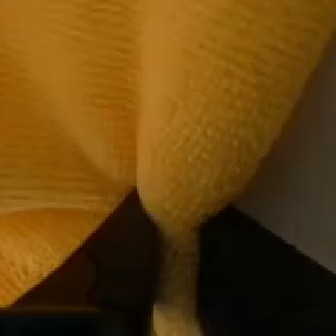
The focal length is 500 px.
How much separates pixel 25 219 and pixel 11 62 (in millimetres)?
39

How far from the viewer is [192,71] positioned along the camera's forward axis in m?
0.093

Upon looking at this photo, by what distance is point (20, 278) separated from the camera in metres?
0.128

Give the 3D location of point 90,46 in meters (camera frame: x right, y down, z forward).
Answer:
(-0.017, -0.026, 0.105)

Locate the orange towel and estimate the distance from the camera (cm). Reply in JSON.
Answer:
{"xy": [177, 181], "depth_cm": 9.6}

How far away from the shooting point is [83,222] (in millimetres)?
118

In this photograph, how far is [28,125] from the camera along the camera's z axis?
0.391ft

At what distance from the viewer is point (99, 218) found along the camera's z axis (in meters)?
0.116

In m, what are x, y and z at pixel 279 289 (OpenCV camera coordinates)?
(0.014, 0.015, 0.066)

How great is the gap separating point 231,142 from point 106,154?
0.031m

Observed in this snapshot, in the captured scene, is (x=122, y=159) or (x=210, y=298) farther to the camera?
(x=122, y=159)

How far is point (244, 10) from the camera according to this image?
8.7cm

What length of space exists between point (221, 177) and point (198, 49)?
2.5 centimetres

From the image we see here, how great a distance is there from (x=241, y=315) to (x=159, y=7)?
0.057m

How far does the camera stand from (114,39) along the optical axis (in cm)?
10.2

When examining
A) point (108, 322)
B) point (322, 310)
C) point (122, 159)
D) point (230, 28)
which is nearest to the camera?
point (108, 322)

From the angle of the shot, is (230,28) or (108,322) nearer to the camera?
(108,322)

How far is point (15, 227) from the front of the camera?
0.128 meters
